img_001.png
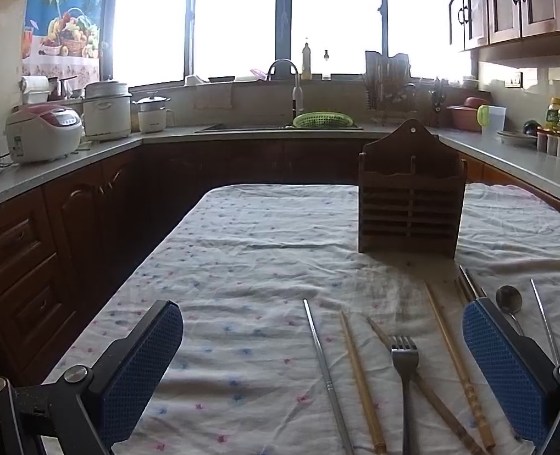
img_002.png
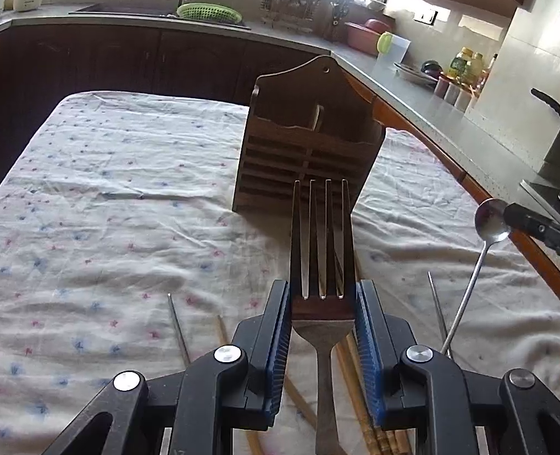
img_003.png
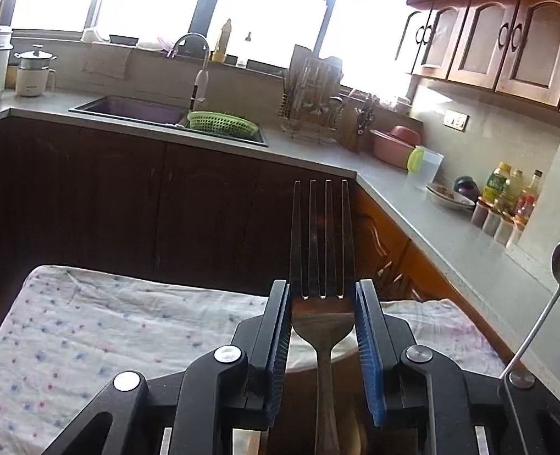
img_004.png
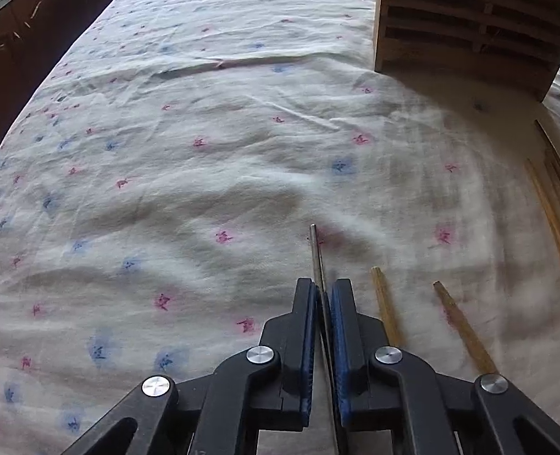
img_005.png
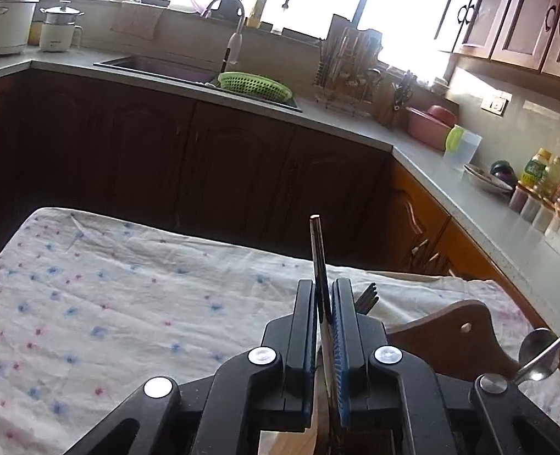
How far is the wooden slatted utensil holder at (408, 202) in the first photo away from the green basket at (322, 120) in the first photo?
They're about 46.8 inches apart.
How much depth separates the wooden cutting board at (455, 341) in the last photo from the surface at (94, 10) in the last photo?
Something like 43.0 inches.
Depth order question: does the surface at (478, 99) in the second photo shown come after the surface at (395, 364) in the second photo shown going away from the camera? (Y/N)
Y
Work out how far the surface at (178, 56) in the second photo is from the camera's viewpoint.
That's 46.2 inches.
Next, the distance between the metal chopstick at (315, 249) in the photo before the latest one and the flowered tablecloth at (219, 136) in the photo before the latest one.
It's about 3.4 inches.
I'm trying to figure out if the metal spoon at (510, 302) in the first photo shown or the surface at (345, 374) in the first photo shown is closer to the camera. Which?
Going with the surface at (345, 374) in the first photo shown.
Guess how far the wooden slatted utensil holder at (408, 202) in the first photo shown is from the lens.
Roughly 16.8 inches.
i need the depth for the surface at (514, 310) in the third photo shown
22.2 inches or so.
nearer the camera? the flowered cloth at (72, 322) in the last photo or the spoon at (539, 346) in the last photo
The closer one is the spoon.
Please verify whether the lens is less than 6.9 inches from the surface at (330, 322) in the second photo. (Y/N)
Y
